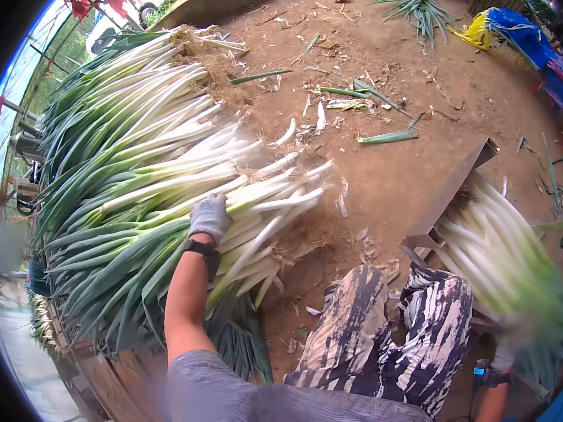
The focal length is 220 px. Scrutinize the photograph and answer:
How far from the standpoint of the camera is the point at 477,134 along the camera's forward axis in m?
0.558

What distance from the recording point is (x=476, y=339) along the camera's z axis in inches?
17.44

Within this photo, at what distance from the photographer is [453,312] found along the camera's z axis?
0.235m

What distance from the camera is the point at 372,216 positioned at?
0.677 metres

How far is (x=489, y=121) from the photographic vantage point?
548mm

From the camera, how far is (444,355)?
0.220 m

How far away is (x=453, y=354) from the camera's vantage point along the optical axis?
21.6 centimetres

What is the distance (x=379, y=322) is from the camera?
0.333 meters

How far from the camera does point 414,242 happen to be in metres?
0.440
